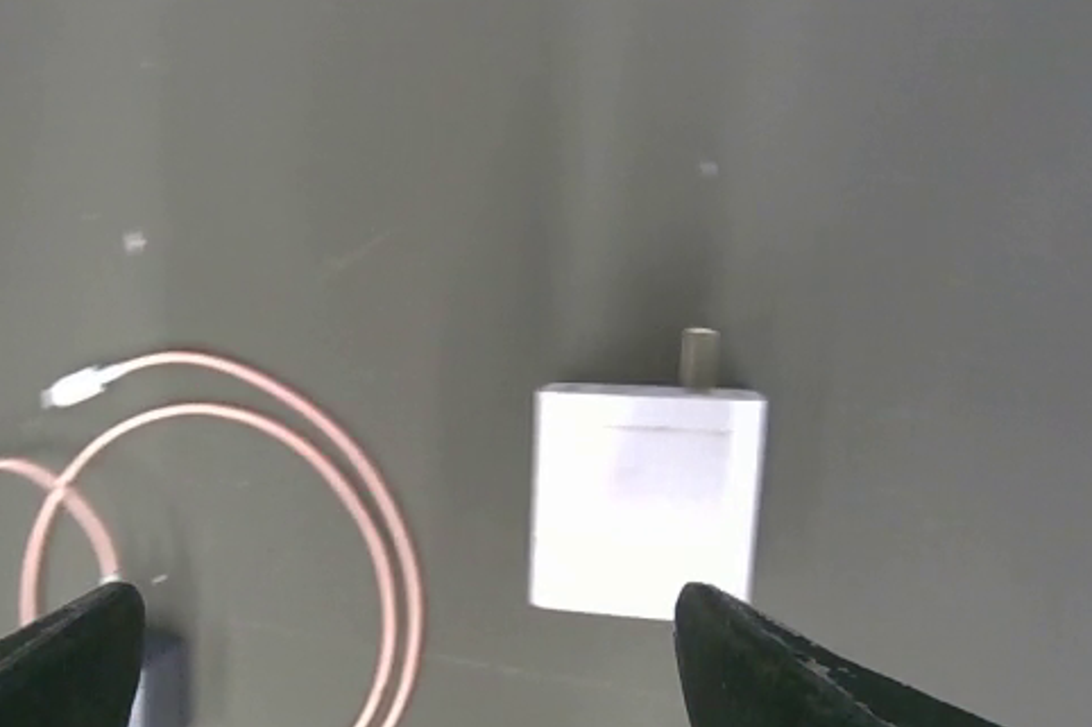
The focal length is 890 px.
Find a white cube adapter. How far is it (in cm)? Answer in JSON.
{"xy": [649, 472], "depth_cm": 21.4}
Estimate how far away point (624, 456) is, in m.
0.215
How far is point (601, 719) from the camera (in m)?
0.260
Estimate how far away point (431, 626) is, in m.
0.268
